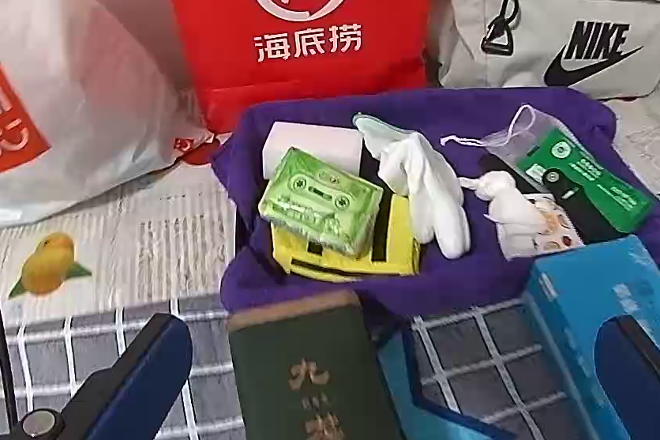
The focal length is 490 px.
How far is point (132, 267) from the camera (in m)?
0.349
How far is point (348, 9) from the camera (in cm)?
40.5
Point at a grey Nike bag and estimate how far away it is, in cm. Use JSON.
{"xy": [583, 18], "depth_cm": 46.5}
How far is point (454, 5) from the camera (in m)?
0.464
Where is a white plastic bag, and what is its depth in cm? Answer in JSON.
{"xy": [21, 86], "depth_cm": 26.5}
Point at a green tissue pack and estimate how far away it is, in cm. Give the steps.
Position in the image: (311, 197)
Edges: (270, 179), (371, 226)
Size in the image = √((371 - 270)² + (226 - 179)²) = 111 px
True size ≈ 7.7 cm
Depth = focal length × true size / size in the image = 490 × 7.7 / 111 = 34.0 cm
